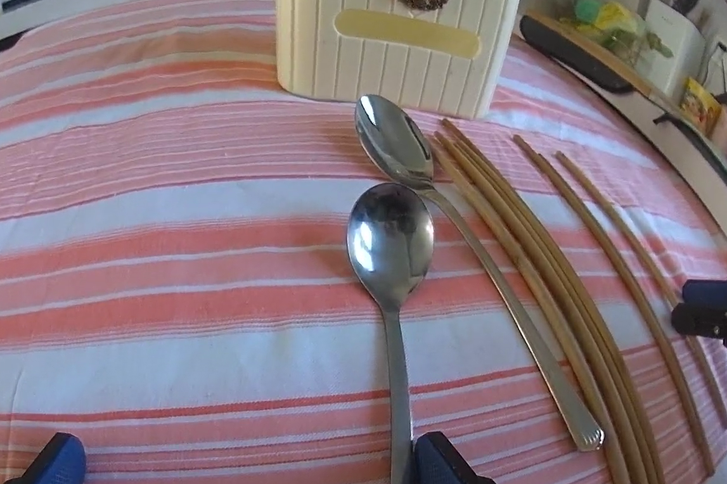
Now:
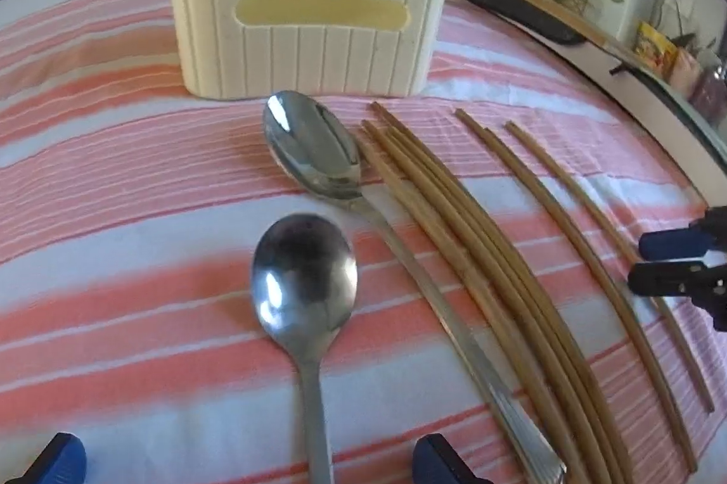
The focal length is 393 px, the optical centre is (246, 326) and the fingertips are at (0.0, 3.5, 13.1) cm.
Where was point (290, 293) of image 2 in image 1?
[382, 240]
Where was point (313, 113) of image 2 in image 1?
[397, 115]
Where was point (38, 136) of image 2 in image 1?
[137, 103]
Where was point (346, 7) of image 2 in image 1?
[428, 31]
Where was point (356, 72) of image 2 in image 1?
[431, 91]
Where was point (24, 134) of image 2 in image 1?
[123, 100]
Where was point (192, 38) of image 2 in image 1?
[293, 39]
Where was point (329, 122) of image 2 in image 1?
[410, 124]
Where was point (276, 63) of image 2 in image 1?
[364, 72]
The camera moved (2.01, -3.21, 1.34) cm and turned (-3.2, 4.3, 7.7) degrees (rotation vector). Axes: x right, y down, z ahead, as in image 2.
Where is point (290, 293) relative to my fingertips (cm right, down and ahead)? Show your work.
Same point in image 1: (382, 240)
Lens distortion: small
With the camera's turn undone = (382, 240) rotated by (3.2, -4.3, -7.7) degrees = (338, 203)
Parallax in y = 203 − 293 = -90 px
Pixels from centre = 203 − 326 = -123 px
Depth = (focal length × move down − pixels from centre × move ahead) ÷ parallax = (393 × (-3.21) − (-123) × 1.34) ÷ (-90) = (-1261.53 − (-164.82)) ÷ (-90) = -1096.71 ÷ (-90) = 12.2 cm
Right of the camera = (x − centre x) × depth ÷ focal length = (290 − 246) × 12.2 ÷ 393 = 1.4 cm
Down from the camera = (y − centre y) × depth ÷ focal length = (293 − 326) × 12.2 ÷ 393 = -1.0 cm
From the fingertips = (right, down, depth) − fingertips = (1.4, -1.0, 12.2) − (0.0, 3.5, 13.1) = (1.4, -4.5, -0.9) cm
Would the fingertips close on that exact spot? no
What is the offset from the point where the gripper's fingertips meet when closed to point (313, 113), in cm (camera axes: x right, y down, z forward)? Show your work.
Same point in image 1: (397, 115)
Lens distortion: too large to triangulate
Depth ≈ 15.8 cm
Right of the camera ≈ 3.1 cm
Down from the camera ≈ -9.7 cm
From the fingertips = (right, down, depth) − fingertips = (3.1, -9.7, 15.8) − (0.0, 3.5, 13.1) = (3.1, -13.2, 2.7) cm
Would the fingertips close on that exact spot? no
